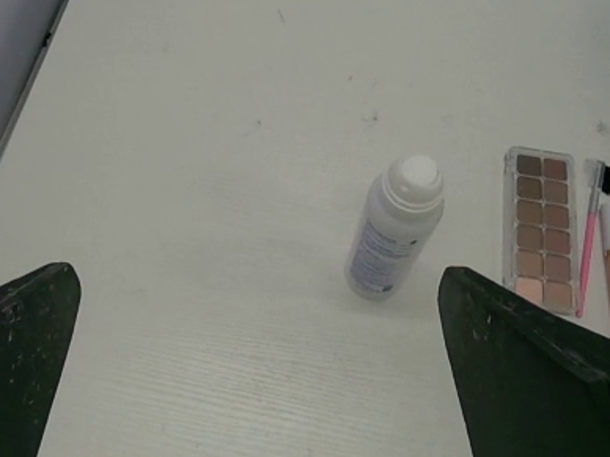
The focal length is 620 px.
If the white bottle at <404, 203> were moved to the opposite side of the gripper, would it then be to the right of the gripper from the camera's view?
no

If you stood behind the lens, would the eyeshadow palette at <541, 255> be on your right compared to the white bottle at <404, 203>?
yes

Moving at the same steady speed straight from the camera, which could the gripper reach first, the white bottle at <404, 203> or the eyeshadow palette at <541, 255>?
the white bottle

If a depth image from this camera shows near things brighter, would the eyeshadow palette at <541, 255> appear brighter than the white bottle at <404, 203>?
no

